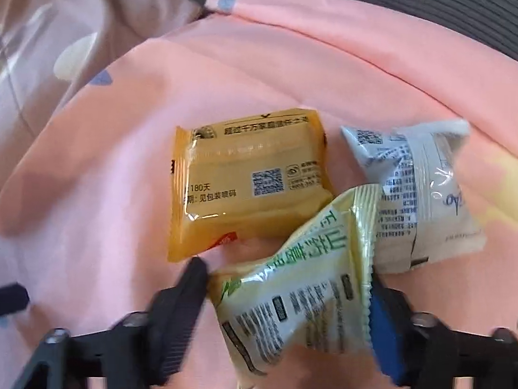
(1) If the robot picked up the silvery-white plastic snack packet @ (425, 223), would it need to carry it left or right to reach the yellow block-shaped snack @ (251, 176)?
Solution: Left
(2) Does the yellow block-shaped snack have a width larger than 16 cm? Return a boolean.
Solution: False
